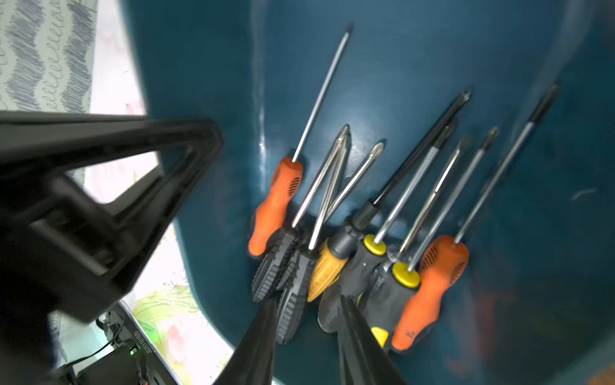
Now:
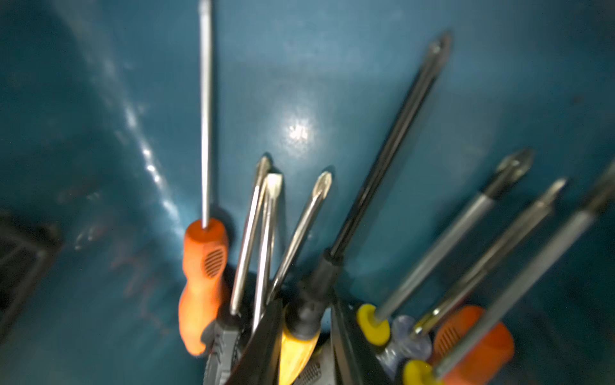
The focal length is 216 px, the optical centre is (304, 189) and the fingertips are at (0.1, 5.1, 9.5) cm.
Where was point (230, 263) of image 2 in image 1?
[297, 198]
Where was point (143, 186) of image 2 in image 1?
[253, 132]
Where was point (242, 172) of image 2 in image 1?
[322, 137]
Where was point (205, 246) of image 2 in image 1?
[295, 172]
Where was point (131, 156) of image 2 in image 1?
[254, 112]
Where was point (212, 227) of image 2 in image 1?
[297, 164]
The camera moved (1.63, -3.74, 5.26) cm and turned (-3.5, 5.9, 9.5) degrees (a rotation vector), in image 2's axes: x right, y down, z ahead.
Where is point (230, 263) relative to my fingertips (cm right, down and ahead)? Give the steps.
Same point in image 1: (297, 198)
Lens distortion: small
Without the rotation = (297, 198) rotated by (3.5, -5.9, -9.5) degrees = (275, 188)
Shift in y = 188 - 263 = -75 px
Pixels from centre = 188 - 189 = -1 px
Depth = (focal length * move down - pixels from centre * move ahead) / shift = (216 * (-3.74) - (-1) * 5.26) / (-75) = (-807.84 - (-5.26)) / (-75) = -802.58 / (-75) = 10.7 cm
Right of the camera ≈ -3.7 cm
Down from the camera ≈ 3.4 cm
From the fingertips = (right, down, depth) - fingertips = (-3.7, 3.4, 10.7) - (0.1, 5.1, 9.5) = (-3.8, -1.7, 1.2) cm
Would closing now pinch that exact spot? no
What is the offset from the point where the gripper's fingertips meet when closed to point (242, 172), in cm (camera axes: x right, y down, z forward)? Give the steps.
Same point in image 1: (322, 137)
Lens distortion: small, but non-square pixels can throw off triangulation
Estimated depth ≈ 8.3 cm
Right of the camera = (x - centre x) * depth / focal length = (242 - 304) * 8.3 / 216 = -2.4 cm
Down from the camera = (y - centre y) * depth / focal length = (172 - 189) * 8.3 / 216 = -0.7 cm
From the fingertips = (right, down, depth) - fingertips = (-2.4, -0.7, 8.3) - (0.1, 5.1, 9.5) = (-2.5, -5.8, -1.2) cm
Would closing now pinch that exact spot? no
